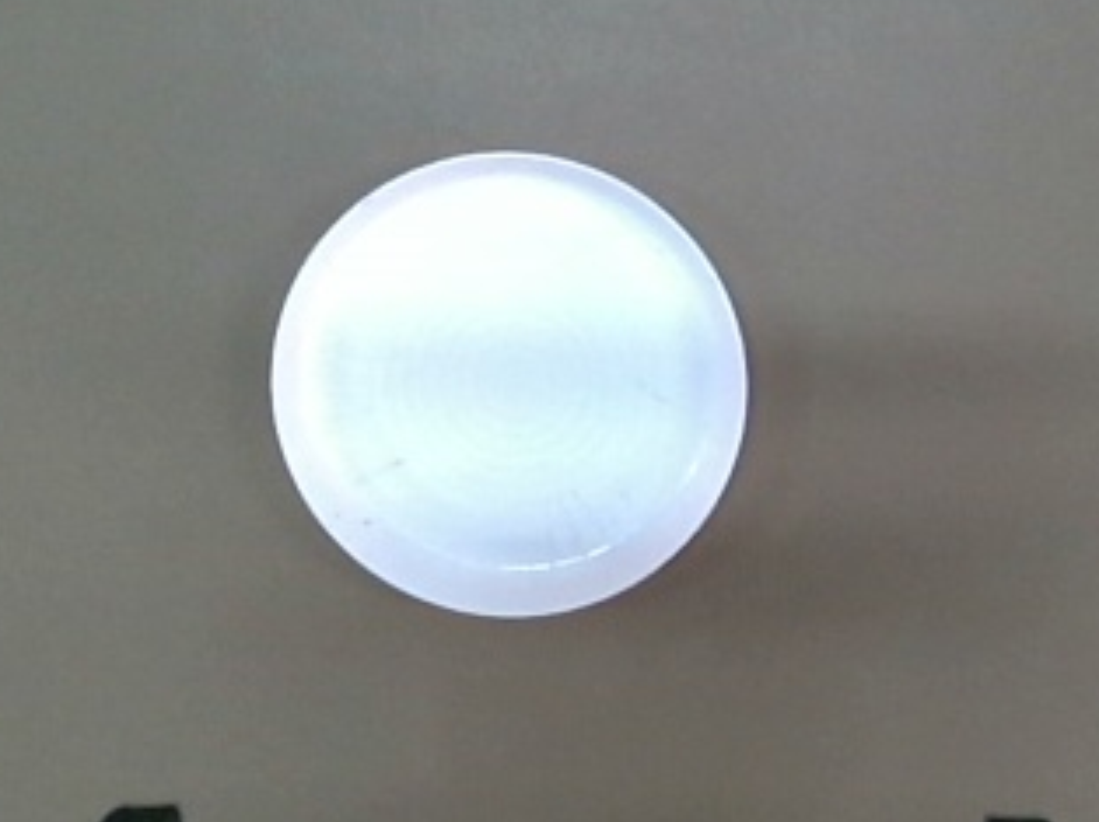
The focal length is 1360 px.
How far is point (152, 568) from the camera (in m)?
0.555
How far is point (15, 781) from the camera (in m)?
0.569
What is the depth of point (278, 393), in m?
0.527
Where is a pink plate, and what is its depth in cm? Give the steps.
Position in the image: (509, 383)
Edge pixels: (271, 384), (747, 384)
Size in the image = 747 - 271 = 476 px
Real size: about 18.5 cm
Depth = focal length * real size / size in the image = 1360 * 18.5 / 476 = 52.9 cm
